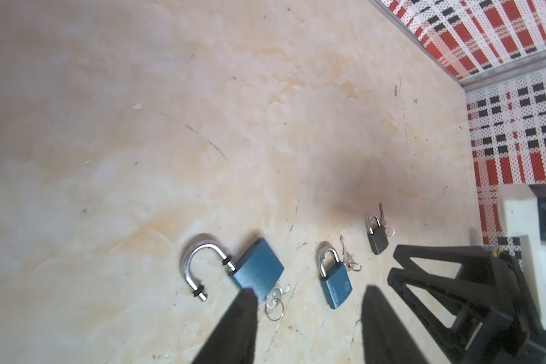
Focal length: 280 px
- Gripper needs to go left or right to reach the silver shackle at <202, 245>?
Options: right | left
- left
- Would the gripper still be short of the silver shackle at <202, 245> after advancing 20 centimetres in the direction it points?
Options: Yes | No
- No
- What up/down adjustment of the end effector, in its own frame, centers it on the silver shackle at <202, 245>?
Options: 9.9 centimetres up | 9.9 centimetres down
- 9.9 centimetres down
